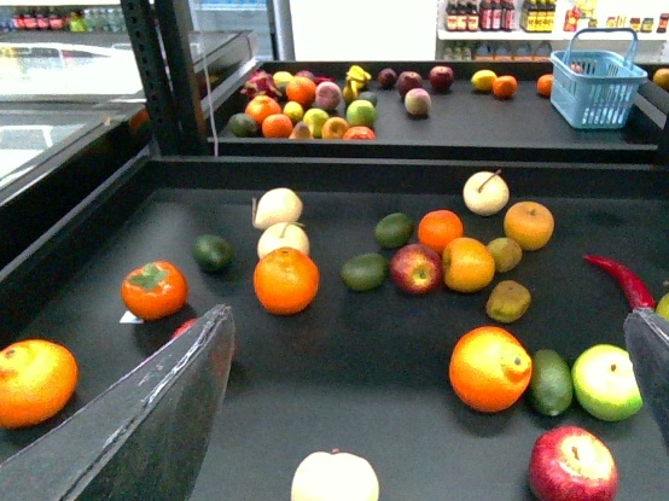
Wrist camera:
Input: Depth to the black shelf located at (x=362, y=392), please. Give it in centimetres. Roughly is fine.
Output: 61 centimetres
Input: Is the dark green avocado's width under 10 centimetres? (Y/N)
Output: Y
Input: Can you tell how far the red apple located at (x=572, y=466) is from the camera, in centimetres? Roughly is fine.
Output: 46 centimetres
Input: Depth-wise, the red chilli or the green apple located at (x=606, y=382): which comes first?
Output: the green apple
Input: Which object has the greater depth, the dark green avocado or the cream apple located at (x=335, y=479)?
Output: the dark green avocado
